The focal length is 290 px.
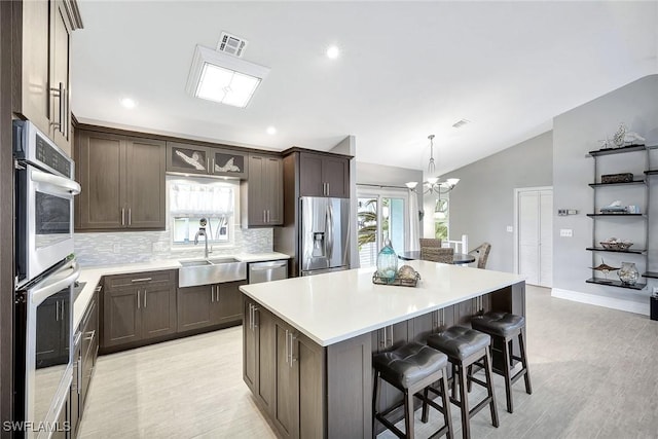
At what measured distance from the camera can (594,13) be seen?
9.41 feet

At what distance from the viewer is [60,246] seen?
3.80 ft

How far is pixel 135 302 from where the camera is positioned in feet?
10.2

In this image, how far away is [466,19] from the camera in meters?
2.60

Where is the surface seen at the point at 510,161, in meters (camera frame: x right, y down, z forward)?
(3.98, -1.26, 6.32)

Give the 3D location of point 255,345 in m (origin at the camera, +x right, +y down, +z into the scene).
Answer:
(-0.54, 0.93, 2.11)

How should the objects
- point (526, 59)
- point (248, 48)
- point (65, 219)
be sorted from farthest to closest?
point (526, 59) > point (248, 48) > point (65, 219)

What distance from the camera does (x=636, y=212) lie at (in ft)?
13.6

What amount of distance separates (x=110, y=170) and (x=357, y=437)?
3503 mm

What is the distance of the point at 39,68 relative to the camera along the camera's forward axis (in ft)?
3.42

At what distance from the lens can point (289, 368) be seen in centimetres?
165

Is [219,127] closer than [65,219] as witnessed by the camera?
No

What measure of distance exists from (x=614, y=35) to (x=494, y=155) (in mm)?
3476

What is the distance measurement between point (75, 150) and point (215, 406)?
114 inches

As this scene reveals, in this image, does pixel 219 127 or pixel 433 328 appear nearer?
pixel 433 328

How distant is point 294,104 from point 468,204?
17.7ft

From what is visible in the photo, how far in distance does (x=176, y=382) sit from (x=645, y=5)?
18.8ft

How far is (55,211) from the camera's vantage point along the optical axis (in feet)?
3.67

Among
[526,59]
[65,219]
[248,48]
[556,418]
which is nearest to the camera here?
[65,219]

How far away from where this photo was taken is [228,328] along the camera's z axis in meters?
3.73

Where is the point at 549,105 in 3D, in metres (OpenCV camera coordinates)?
(3.54, -1.83, 4.63)

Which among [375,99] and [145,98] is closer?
[145,98]

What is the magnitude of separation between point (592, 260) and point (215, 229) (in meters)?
5.97
